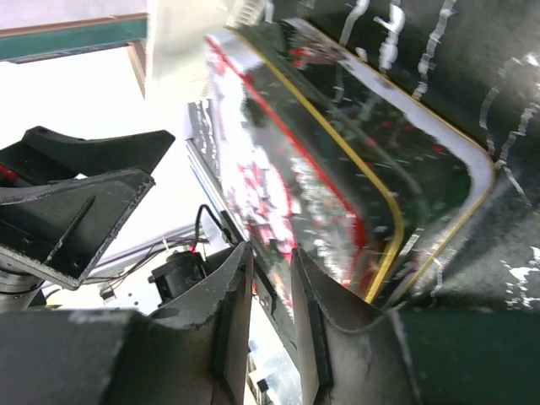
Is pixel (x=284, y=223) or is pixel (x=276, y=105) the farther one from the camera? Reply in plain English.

Pixel (x=284, y=223), by depth.

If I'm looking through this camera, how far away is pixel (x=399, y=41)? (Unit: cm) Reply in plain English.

Depth: 15.9 centimeters.

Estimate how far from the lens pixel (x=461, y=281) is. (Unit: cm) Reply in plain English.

Approximately 17.5 centimeters.

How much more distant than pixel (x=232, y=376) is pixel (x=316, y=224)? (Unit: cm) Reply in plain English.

Roughly 5.5 centimeters farther from the camera.

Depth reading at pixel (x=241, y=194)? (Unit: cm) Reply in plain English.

Roughly 25.6 centimeters from the viewpoint.

